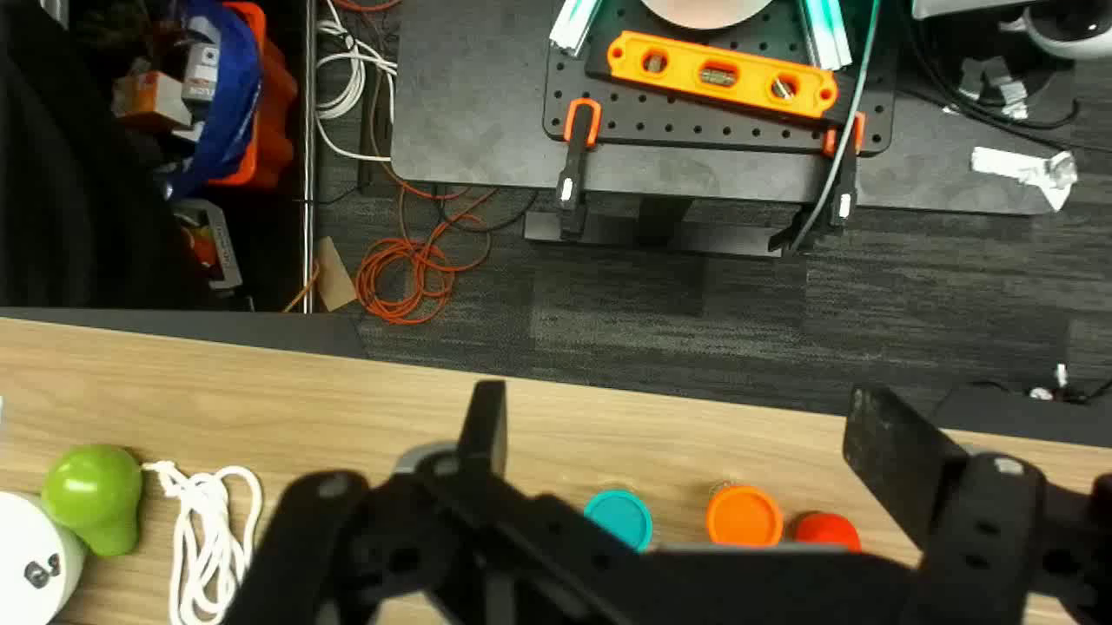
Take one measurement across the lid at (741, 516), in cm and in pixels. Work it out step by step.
Real span: about 5.2 cm
Edge pixels: (706, 516), (782, 516)
Span in pixels = 782 - 706 = 76 px
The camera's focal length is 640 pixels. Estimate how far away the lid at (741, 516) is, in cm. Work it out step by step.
Depth = focal length * real span / span in pixels = 640 * 5.2 / 76 = 43.8 cm
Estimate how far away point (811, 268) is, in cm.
153.8
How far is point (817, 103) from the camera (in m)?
0.54
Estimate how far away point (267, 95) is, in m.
1.40
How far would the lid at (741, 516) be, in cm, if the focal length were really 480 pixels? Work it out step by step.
Depth = focal length * real span / span in pixels = 480 * 5.2 / 76 = 32.8 cm
